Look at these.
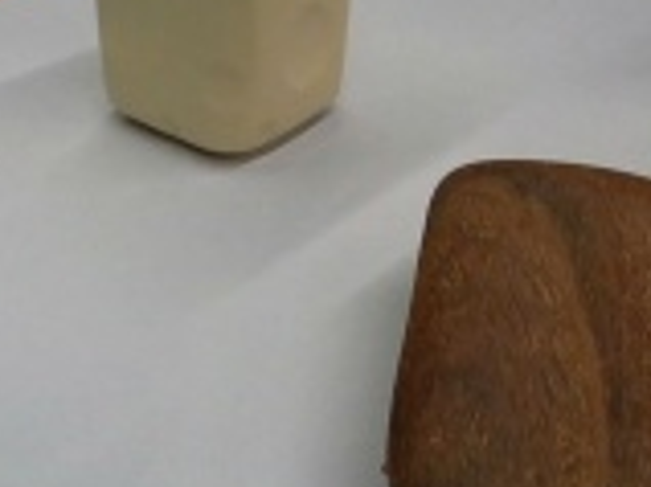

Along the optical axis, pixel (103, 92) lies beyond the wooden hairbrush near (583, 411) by 19.5 centimetres.
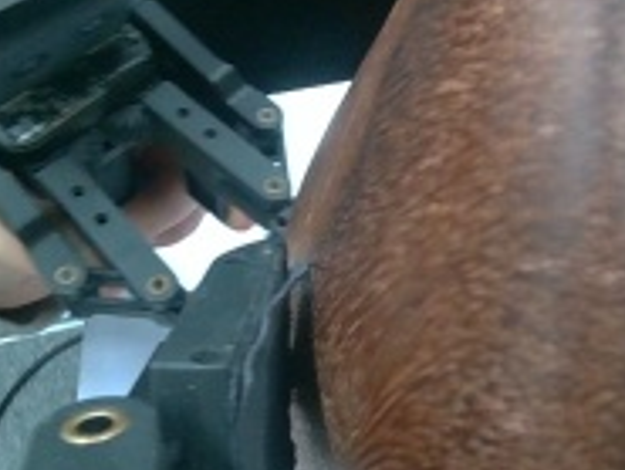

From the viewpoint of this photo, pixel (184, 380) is 7.4 centimetres away.
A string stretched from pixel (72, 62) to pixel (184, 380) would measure 14.9 centimetres.
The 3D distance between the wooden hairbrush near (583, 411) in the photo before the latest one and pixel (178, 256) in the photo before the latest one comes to 14.7 centimetres.
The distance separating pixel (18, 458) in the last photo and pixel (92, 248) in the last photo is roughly 125.6 centimetres.
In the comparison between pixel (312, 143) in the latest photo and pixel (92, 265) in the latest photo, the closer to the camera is pixel (92, 265) in the latest photo.
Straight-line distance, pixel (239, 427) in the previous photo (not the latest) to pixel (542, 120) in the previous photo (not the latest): 21.4 centimetres.
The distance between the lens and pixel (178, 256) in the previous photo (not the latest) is 29.2 centimetres.
